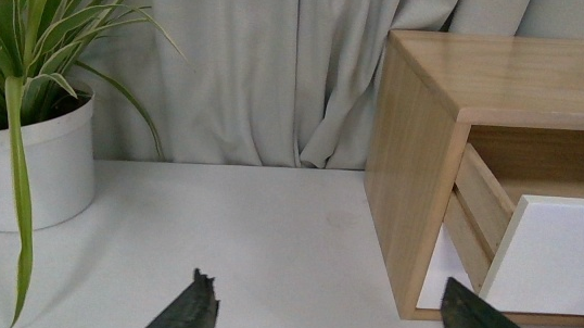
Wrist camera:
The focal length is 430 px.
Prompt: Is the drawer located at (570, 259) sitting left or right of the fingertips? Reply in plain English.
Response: To center on the drawer located at (570, 259), the arm must translate right.

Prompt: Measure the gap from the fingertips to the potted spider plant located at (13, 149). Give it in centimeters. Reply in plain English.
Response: The gap between the jaw tips and the potted spider plant located at (13, 149) is about 34.3cm.

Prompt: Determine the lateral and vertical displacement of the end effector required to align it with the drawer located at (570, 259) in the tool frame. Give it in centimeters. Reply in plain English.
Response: To center the drawer located at (570, 259) on the tool axis, the gripper moves 14.9cm to the right and 7.6cm down.

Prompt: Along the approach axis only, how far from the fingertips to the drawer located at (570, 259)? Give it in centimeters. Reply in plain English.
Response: In the pointing direction, the distance still to close between the jaws and the drawer located at (570, 259) is 11.3cm.

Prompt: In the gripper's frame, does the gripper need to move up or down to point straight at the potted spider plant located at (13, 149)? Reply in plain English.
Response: To aim directly at the potted spider plant located at (13, 149), the end effector must shift, in its own frame, down.

